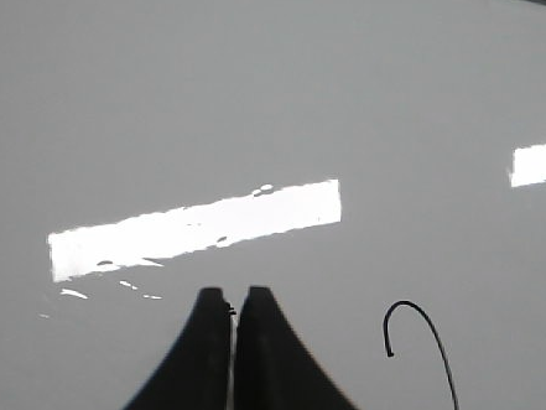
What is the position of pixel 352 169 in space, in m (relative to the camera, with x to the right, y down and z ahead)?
(0.059, -0.027, 0.456)

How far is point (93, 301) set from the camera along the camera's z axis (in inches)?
13.77

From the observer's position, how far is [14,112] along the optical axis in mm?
391

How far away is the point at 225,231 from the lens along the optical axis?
39.8 centimetres

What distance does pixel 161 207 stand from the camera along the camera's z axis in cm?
39.1

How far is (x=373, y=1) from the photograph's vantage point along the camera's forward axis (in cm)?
56.6

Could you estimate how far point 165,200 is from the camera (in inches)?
15.54

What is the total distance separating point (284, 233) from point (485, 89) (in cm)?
25.9

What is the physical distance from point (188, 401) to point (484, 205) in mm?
440

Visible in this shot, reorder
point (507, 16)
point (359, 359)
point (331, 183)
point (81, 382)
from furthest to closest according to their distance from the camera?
1. point (507, 16)
2. point (331, 183)
3. point (359, 359)
4. point (81, 382)

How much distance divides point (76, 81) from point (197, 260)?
0.16m

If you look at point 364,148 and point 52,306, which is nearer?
point 52,306

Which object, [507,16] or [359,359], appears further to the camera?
[507,16]

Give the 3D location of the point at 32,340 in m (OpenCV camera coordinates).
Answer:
(-0.129, 0.072, 0.330)

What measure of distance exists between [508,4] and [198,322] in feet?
2.07

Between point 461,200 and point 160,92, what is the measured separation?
0.24 metres

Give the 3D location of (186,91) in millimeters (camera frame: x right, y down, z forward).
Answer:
(-64, -84, 443)

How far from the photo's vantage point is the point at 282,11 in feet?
1.71

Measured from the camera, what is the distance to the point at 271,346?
0.09m

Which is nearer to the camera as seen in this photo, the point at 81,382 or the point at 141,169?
the point at 81,382

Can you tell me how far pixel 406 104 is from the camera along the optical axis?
50.9cm

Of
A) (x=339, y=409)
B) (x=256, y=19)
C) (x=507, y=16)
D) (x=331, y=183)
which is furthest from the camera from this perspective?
(x=507, y=16)

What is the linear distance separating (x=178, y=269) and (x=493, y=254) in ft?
0.76
